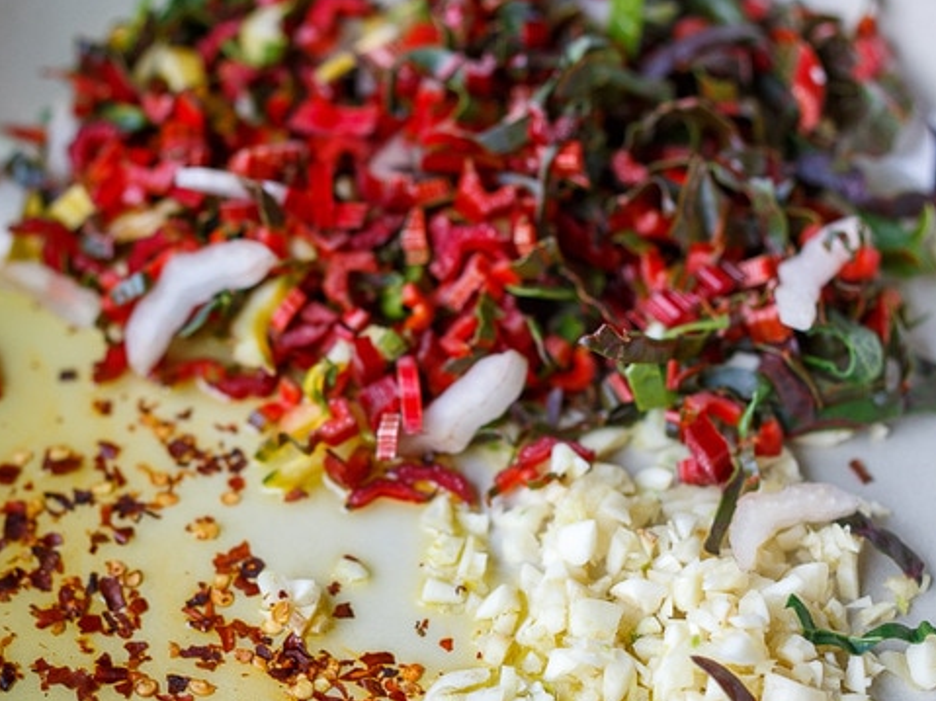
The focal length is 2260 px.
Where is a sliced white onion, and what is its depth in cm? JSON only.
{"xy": [190, 295], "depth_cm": 38.8}
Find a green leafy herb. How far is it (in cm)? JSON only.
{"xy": [862, 639], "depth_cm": 34.5}
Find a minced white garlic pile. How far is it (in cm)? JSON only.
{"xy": [639, 625], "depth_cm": 34.8}
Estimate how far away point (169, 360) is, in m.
0.395
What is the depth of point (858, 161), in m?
0.418
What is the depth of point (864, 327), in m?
0.384
